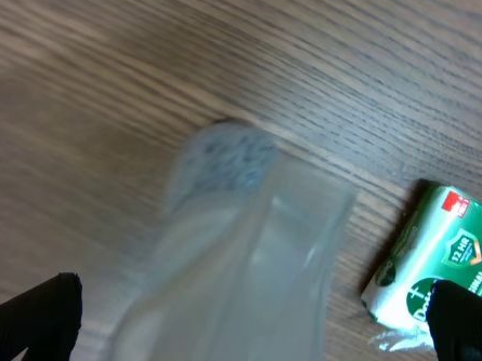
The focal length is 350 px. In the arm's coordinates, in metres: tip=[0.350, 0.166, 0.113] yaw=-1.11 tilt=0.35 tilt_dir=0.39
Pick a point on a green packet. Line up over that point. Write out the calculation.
Green packet: at (459, 237)
Spot straight below the gripper: (252, 200)
Error right in the image ≈ 0.114 m
Error up in the image ≈ -0.013 m
Image right, in the arm's axes = (cos(yaw), sin(yaw)) = (cos(-1.11), sin(-1.11)) = (0.445, -0.896)
Image up, in the arm's axes = (-sin(yaw), cos(yaw)) = (0.896, 0.445)
Move = error right × image right + error up × image up = 0.114 × (0.445, -0.896) + (-0.013) × (0.896, 0.445) = (0.039, -0.108) m
Target = tip + move = (0.350, 0.166) + (0.039, -0.108) = (0.389, 0.058) m
Length of the move = √(0.039² + (-0.108)²) = 0.115 m
Lined up already (within 0.02 m)? 0.115 ≥ 0.02, so no
